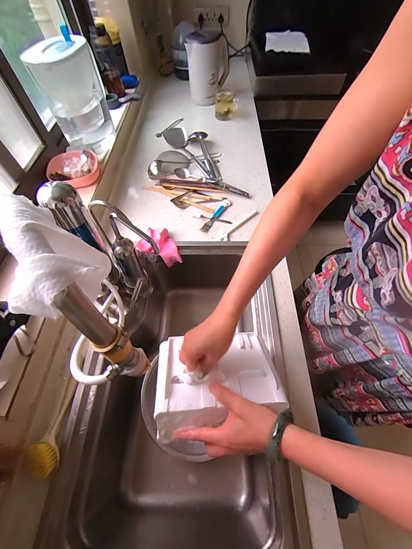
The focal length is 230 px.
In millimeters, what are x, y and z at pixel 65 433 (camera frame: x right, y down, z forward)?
(-275, 311, 446)

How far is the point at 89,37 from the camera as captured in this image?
90.2cm

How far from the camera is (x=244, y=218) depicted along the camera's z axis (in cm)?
72.2

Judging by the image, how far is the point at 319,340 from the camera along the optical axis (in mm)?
526

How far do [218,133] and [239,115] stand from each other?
0.620 feet

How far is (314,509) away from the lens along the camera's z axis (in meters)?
0.384

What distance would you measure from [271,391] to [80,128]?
0.889m

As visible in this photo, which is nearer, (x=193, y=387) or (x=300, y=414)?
(x=193, y=387)

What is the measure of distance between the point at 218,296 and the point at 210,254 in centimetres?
21.6

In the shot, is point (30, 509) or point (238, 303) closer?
point (238, 303)

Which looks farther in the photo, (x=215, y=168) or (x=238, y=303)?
(x=215, y=168)

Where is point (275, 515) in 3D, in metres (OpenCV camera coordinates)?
(0.125, 0.432, 0.410)

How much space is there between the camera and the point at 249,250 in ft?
1.188

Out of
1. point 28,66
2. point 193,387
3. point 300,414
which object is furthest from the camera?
point 28,66

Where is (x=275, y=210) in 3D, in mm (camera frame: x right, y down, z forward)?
(109, -100, 360)

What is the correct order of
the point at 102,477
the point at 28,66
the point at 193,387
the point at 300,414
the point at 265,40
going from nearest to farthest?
the point at 193,387 < the point at 300,414 < the point at 28,66 < the point at 102,477 < the point at 265,40

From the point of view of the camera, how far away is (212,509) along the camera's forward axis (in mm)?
526

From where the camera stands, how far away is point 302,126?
1.316m

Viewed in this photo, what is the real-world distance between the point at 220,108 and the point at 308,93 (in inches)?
18.35

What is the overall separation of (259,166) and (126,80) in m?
0.753

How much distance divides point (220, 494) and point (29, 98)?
1136 mm

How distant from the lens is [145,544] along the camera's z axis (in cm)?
41.9

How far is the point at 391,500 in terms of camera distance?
0.776ft
